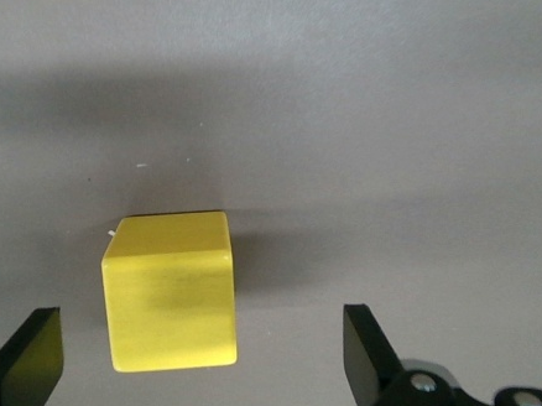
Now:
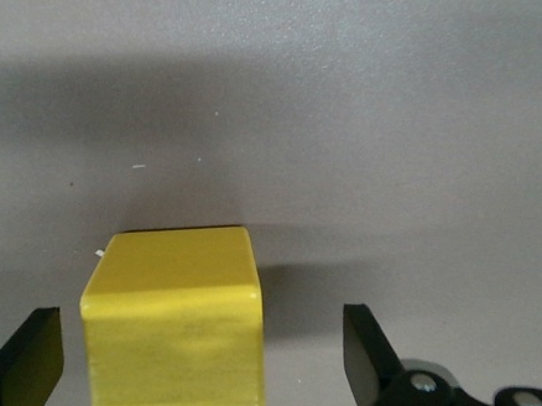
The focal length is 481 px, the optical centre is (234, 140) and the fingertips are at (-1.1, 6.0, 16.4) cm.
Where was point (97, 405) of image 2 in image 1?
[113, 338]
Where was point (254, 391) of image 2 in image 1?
[228, 328]
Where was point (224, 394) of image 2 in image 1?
[206, 329]
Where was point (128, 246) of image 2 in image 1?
[133, 227]
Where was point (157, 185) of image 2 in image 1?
[155, 179]
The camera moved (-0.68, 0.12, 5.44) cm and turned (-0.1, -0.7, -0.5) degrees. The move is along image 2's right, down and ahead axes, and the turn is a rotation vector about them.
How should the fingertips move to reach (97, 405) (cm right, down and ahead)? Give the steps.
In image 1: (113, 338)
Lens distortion: small
Corrected for the turn = (113, 338) rotated by (0.1, 0.7, 0.5) degrees = (118, 335)
Disparity in y = 335 − 405 = -70 px
Pixels from centre = 335 − 140 = 195 px
Depth = (focal length × move down − pixels from centre × move ahead) ÷ disparity = (481 × 0.12 − 195 × 5.44) ÷ (-70) = (57.72 − 1060.8) ÷ (-70) = -1003.08 ÷ (-70) = 14.3 cm
Right of the camera = (x − centre x) × depth ÷ focal length = (97 − 234) × 14.3 ÷ 481 = -4.1 cm
Down from the camera = (y − centre y) × depth ÷ focal length = (405 − 140) × 14.3 ÷ 481 = 7.9 cm
From the fingertips = (right, down, depth) − fingertips = (-4.1, 7.9, 14.3) − (-1.1, 6.0, 16.4) = (-3.0, 1.9, -2.1) cm
Between the fingers? maybe
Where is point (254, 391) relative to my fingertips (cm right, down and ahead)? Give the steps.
In image 1: (228, 328)
Lens distortion: small
Corrected for the turn = (228, 328) rotated by (0.1, 0.7, 0.5) degrees = (232, 327)
Disparity in y = 327 − 391 = -64 px
Pixels from centre = 327 − 140 = 187 px
Depth = (focal length × move down − pixels from centre × move ahead) ÷ disparity = (481 × 0.12 − 187 × 5.44) ÷ (-64) = (57.72 − 1017.28) ÷ (-64) = -959.56 ÷ (-64) = 15.0 cm
Right of the camera = (x − centre x) × depth ÷ focal length = (254 − 234) × 15.0 ÷ 481 = 0.6 cm
Down from the camera = (y − centre y) × depth ÷ focal length = (391 − 140) × 15.0 ÷ 481 = 7.8 cm
From the fingertips = (right, down, depth) − fingertips = (0.6, 7.8, 15.0) − (-1.1, 6.0, 16.4) = (1.7, 1.8, -1.4) cm
Between the fingers? maybe
